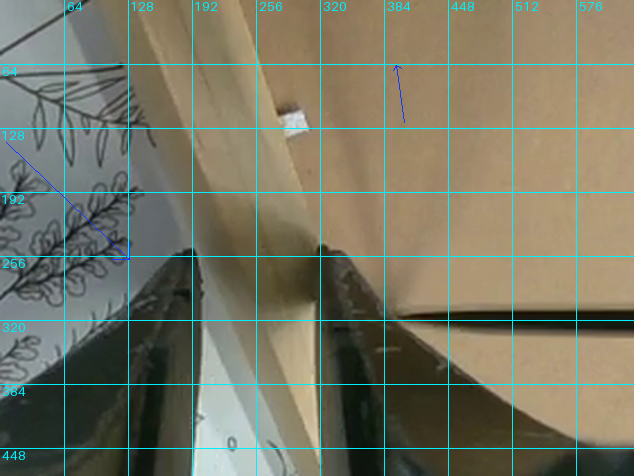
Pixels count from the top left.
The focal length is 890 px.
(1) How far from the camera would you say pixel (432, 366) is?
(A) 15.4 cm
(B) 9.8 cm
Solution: B
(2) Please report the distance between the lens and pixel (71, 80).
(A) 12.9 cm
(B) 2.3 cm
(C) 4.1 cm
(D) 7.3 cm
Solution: A
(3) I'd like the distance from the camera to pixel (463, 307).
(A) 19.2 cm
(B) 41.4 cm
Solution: A
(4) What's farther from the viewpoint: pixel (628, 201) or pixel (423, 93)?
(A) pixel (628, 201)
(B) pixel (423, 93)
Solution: A
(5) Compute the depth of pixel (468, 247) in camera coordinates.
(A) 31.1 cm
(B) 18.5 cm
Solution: B
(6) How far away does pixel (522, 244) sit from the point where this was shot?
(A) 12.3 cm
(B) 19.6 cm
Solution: B
